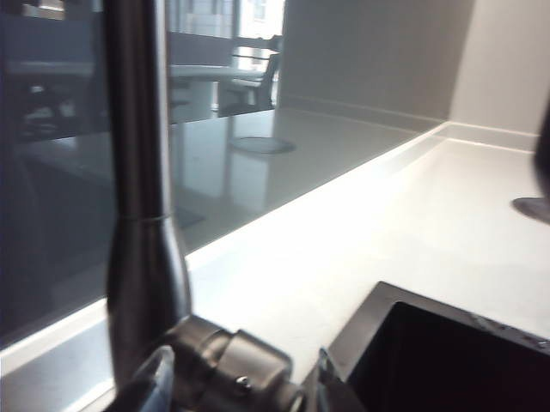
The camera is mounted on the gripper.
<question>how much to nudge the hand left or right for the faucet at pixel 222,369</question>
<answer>left 15 mm</answer>
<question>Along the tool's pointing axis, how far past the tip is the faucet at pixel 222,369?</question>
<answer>about 42 mm</answer>
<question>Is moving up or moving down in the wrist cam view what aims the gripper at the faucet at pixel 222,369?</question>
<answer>down</answer>
